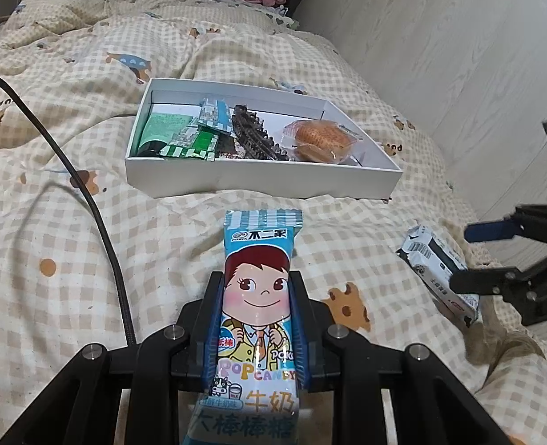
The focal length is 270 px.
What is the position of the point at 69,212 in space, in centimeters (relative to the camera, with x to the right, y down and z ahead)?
(-13.0, -0.5, 13.9)

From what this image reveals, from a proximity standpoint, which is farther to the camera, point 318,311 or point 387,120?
point 387,120

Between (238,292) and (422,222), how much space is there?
0.763 feet

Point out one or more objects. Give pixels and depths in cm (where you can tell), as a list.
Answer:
- blue Pop Candy lollipop packet (258, 308): 10.2 cm
- wrapped bun (321, 139): 26.8 cm
- wood floor (460, 19)
- white shallow box (261, 179): 21.8 cm
- checked quilt (61, 197): 14.4 cm
- black cable (92, 201)

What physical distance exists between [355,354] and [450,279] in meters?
0.14

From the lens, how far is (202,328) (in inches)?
3.25

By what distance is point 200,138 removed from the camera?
217 mm

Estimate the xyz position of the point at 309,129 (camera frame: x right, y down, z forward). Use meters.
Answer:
(0.040, -0.098, 0.279)

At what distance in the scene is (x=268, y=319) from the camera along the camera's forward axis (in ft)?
0.32

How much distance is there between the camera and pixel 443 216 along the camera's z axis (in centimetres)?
35.9

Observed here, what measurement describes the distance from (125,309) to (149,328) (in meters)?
0.02

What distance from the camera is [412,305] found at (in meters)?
0.17

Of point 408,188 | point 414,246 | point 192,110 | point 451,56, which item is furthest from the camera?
point 451,56

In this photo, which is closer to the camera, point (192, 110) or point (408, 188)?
point (192, 110)

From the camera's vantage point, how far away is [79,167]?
0.18 metres

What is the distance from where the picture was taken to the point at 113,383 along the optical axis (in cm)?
6.1

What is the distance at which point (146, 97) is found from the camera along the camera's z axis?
0.817 feet

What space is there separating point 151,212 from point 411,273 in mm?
192
